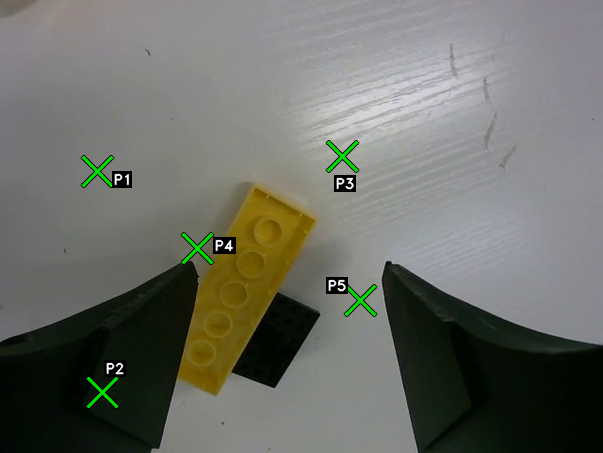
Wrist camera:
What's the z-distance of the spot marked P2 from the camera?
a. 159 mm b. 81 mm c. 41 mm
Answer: b
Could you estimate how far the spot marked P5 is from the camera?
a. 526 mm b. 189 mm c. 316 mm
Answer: b
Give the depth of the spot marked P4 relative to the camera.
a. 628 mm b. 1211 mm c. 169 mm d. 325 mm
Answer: c
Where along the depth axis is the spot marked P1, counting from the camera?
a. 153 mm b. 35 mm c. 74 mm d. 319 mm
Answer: a
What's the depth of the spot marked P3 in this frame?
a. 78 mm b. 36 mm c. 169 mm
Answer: c
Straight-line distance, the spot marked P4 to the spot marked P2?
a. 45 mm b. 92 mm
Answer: b
